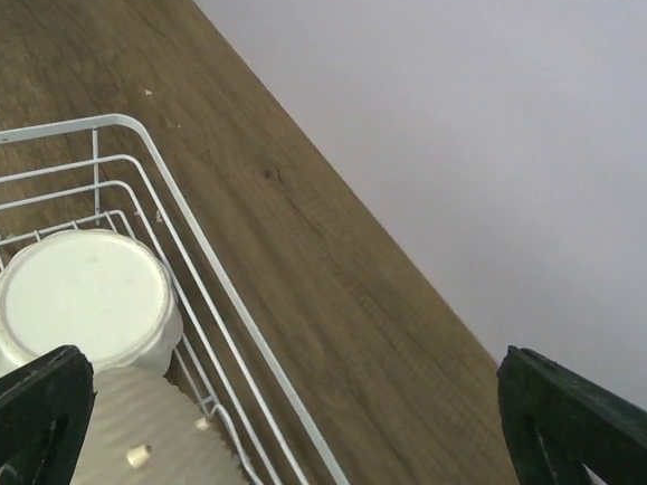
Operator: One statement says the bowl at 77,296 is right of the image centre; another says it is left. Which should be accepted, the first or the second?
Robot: The second.
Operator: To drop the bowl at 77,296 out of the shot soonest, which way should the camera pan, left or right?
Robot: Right.
